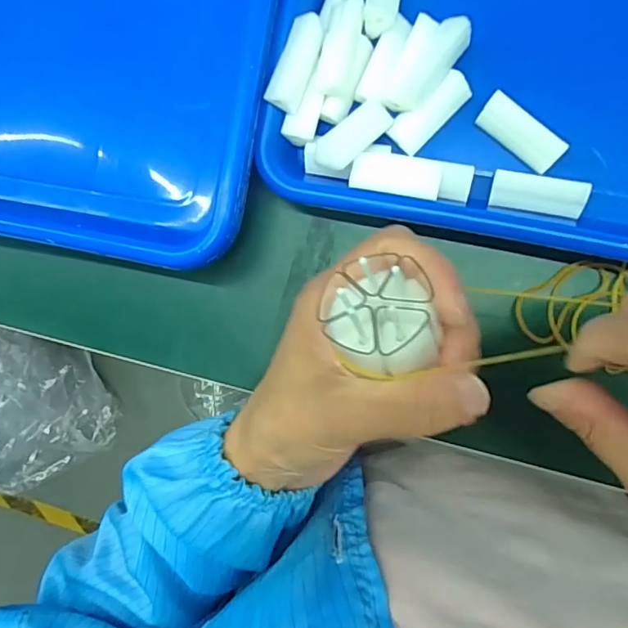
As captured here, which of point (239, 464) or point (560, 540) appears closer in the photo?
point (239, 464)

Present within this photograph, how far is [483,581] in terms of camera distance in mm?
220

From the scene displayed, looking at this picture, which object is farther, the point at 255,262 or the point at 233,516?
the point at 255,262

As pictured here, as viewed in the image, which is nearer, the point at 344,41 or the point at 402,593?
the point at 402,593

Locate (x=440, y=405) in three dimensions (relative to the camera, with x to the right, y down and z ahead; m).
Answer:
(0.043, 0.031, 0.176)

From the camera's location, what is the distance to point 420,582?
0.211m

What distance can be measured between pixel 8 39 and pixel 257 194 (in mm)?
188

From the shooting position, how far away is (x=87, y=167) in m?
0.301

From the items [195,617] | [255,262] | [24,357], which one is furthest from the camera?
[24,357]

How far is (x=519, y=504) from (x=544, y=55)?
0.248 meters

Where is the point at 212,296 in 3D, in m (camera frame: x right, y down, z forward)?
(-0.060, -0.011, 0.306)

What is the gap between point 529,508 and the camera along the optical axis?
0.933 feet

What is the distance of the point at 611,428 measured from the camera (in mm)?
183

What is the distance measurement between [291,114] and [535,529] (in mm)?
248

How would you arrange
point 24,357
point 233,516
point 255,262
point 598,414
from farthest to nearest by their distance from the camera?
point 24,357 > point 255,262 > point 233,516 > point 598,414

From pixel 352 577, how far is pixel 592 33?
0.301m

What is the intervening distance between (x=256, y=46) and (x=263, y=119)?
0.036 metres

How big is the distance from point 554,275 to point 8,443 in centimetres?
93.8

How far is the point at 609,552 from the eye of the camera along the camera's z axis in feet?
0.818

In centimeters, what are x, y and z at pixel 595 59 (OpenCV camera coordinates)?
(15.3, -13.9, 27.7)

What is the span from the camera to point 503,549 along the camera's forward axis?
9.73 inches

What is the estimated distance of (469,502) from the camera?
288 mm

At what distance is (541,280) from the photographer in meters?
0.279
